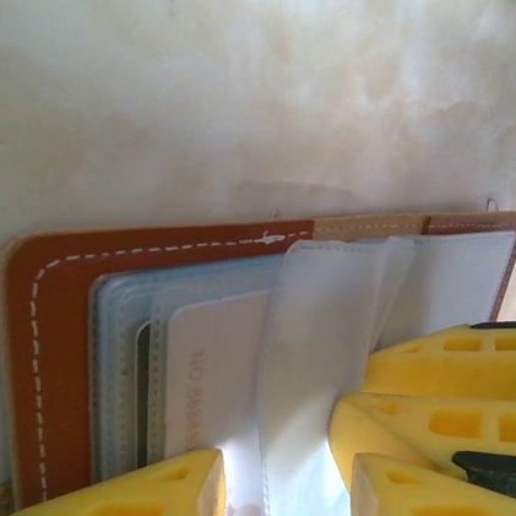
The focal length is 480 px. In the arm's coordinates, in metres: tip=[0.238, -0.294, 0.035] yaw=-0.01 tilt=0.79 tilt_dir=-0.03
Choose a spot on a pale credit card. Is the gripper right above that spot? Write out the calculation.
Pale credit card: pixel (201, 392)
Spot straight below the gripper: (243, 439)
Gap right in the image ≈ -0.010 m
Gap up in the image ≈ 0.017 m
Image right, in the arm's axes = (cos(yaw), sin(yaw)) = (cos(-0.01), sin(-0.01)) = (1.000, -0.010)
Image up, in the arm's axes = (-sin(yaw), cos(yaw)) = (0.010, 1.000)
Move = gap right × image right + gap up × image up = -0.010 × (1.000, -0.010) + 0.017 × (0.010, 1.000) = (-0.010, 0.017) m
New position = tip + move = (0.238, -0.294) + (-0.010, 0.017) = (0.228, -0.277) m
Length of the move = √((-0.010)² + 0.017²) = 0.01972 m
Lined up (within 0.02 m)? 0.01972 < 0.02, so yes
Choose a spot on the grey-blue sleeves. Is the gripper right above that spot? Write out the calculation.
Grey-blue sleeves: pixel (121, 368)
Spot straight below the gripper: (243, 439)
Gap right in the image ≈ -0.023 m
Gap up in the image ≈ 0.028 m
Image right, in the arm's axes = (cos(yaw), sin(yaw)) = (cos(-0.01), sin(-0.01)) = (1.000, -0.010)
Image up, in the arm's axes = (-sin(yaw), cos(yaw)) = (0.010, 1.000)
Move = gap right × image right + gap up × image up = -0.023 × (1.000, -0.010) + 0.028 × (0.010, 1.000) = (-0.023, 0.028) m
New position = tip + move = (0.238, -0.294) + (-0.023, 0.028) = (0.215, -0.266) m
Length of the move = √((-0.023)² + 0.028²) = 0.036 m
Lined up (within 0.02 m)? 0.036 ≥ 0.02, so no
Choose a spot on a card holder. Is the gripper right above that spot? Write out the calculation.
Card holder: pixel (54, 345)
Spot straight below the gripper: (243, 439)
Gap right in the image ≈ -0.031 m
Gap up in the image ≈ 0.035 m
Image right, in the arm's axes = (cos(yaw), sin(yaw)) = (cos(-0.01), sin(-0.01)) = (1.000, -0.010)
Image up, in the arm's axes = (-sin(yaw), cos(yaw)) = (0.010, 1.000)
Move = gap right × image right + gap up × image up = -0.031 × (1.000, -0.010) + 0.035 × (0.010, 1.000) = (-0.031, 0.035) m
New position = tip + move = (0.238, -0.294) + (-0.031, 0.035) = (0.207, -0.259) m
Length of the move = √((-0.031)² + 0.035²) = 0.047 m
Lined up (within 0.02 m)? 0.047 ≥ 0.02, so no
